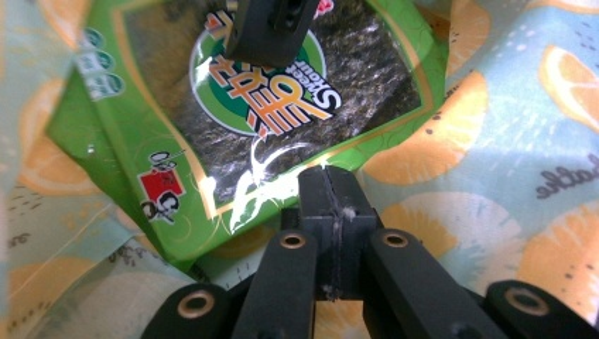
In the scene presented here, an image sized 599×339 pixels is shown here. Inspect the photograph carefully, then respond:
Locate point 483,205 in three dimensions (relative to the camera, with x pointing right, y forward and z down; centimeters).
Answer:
(4.8, 8.0, 0.9)

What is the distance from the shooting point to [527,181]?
0.249ft

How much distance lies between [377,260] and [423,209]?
0.028m

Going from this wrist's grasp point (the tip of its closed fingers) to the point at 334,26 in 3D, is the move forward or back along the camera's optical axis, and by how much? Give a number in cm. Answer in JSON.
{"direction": "forward", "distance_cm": 2.1}

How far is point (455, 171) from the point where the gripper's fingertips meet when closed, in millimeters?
45

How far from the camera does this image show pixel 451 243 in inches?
3.26

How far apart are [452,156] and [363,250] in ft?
0.120

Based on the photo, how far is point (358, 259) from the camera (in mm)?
79

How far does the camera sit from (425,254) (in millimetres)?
64

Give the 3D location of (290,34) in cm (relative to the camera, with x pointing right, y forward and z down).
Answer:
(-0.3, 10.2, -4.5)

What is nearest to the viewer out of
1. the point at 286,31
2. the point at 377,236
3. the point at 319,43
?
the point at 377,236

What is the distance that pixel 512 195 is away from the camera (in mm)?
77

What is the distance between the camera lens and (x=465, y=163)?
0.082m

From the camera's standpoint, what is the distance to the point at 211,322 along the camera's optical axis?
51 millimetres

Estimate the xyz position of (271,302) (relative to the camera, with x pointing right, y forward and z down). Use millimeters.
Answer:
(-5, 53, 23)

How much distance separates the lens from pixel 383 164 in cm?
9.9

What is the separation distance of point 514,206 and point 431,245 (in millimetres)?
23

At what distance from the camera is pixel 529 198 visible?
0.076 meters

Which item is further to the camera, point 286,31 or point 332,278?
point 286,31

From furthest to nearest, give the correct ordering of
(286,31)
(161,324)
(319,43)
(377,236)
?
(319,43)
(286,31)
(377,236)
(161,324)

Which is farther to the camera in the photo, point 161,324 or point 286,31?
point 286,31

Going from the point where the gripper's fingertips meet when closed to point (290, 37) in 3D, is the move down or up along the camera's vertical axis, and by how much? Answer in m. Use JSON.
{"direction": "up", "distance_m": 0.052}

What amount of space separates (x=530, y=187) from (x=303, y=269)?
0.061 metres

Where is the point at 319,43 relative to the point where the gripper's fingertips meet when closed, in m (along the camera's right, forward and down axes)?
(-0.001, 0.019, -0.062)

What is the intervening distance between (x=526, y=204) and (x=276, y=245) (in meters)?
0.063

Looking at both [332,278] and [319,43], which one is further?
[319,43]
